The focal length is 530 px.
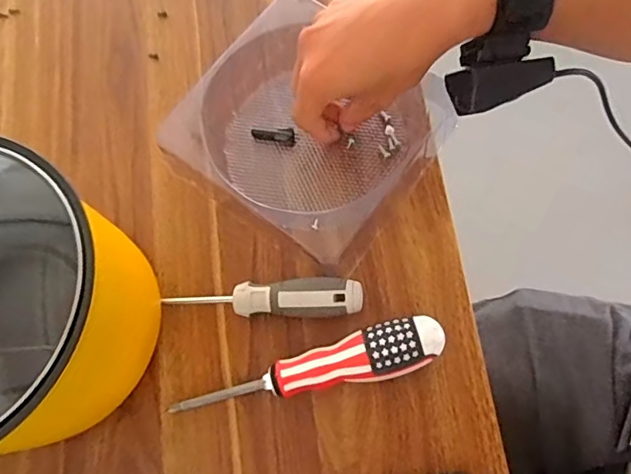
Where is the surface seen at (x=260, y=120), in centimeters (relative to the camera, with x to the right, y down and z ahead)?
(-4.3, -9.3, 42.6)

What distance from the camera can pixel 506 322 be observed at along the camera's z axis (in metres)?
0.523

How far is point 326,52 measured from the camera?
12.64 inches

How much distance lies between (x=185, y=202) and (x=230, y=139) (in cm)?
6.0

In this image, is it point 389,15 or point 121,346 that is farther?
point 121,346

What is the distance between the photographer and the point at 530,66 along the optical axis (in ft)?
1.111

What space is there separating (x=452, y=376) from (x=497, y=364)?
178 mm

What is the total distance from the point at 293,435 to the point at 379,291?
0.113 metres

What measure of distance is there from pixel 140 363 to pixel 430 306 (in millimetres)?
201

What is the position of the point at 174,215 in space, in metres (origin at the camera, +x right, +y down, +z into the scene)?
(-0.106, -0.016, 0.412)

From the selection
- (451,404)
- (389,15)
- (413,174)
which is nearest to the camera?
(389,15)

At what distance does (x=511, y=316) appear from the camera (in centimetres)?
52.3

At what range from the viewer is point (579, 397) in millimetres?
473

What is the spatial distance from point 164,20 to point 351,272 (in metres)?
0.276

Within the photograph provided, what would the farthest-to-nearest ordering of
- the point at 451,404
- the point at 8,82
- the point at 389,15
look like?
the point at 8,82
the point at 451,404
the point at 389,15

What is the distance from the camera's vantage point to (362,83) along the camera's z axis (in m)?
0.330

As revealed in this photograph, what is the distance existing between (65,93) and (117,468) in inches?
11.73

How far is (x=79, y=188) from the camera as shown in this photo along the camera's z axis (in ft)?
1.398

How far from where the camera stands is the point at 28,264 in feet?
1.169

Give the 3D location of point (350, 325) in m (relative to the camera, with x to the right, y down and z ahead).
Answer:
(0.025, 0.063, 0.369)

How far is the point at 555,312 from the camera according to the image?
51.5 centimetres

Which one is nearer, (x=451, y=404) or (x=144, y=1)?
(x=451, y=404)

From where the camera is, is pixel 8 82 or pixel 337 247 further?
pixel 8 82
